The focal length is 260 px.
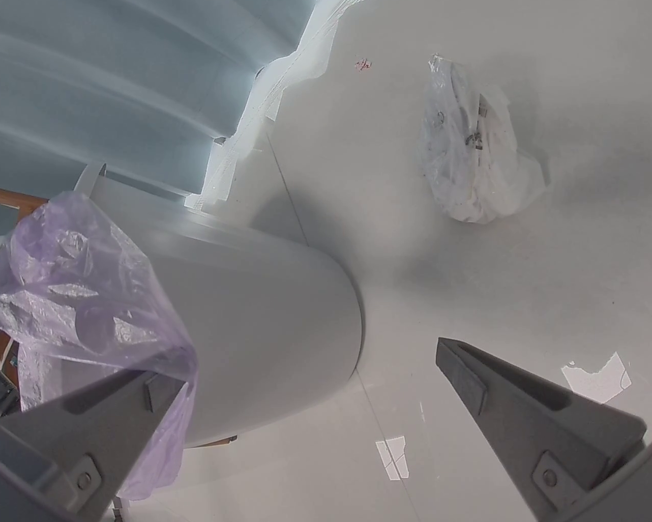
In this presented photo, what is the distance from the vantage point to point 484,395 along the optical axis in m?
0.071

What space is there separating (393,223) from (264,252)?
13.2 centimetres

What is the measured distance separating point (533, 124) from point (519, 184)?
66 millimetres

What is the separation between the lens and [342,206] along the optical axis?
0.309 m

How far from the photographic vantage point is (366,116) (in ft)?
0.977

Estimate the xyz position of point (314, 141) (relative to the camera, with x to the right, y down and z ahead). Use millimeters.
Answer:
(-16, -176, 364)

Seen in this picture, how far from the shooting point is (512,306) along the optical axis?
173 millimetres

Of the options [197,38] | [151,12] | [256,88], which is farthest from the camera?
[256,88]

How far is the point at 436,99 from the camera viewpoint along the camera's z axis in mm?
154

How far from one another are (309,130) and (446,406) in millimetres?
387

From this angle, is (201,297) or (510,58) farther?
(510,58)

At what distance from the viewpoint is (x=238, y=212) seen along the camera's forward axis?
0.492 metres

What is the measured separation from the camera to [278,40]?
0.362 m

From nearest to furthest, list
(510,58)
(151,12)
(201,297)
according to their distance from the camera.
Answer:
(201,297), (510,58), (151,12)

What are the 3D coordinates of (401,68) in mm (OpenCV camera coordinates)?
(95, -230, 263)

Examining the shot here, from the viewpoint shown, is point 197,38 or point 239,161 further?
point 239,161

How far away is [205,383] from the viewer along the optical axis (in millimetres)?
143

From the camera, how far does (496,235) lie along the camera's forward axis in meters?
0.188

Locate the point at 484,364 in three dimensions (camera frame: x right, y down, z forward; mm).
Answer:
(48, 33, 72)

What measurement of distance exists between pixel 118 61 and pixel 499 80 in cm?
56.5

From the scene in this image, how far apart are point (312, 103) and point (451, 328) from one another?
1.247 ft

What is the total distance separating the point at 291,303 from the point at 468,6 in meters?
0.372

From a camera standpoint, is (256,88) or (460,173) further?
(256,88)
